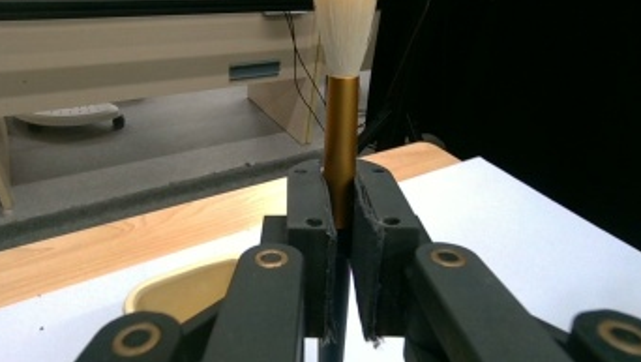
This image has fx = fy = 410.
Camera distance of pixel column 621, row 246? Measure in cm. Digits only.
50.3
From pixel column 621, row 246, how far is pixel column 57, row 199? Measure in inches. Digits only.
58.5
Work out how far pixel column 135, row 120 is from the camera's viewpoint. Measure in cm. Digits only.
183.5
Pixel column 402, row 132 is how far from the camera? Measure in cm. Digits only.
163.5
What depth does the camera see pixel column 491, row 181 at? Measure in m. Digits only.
0.595
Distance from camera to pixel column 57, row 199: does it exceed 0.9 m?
yep
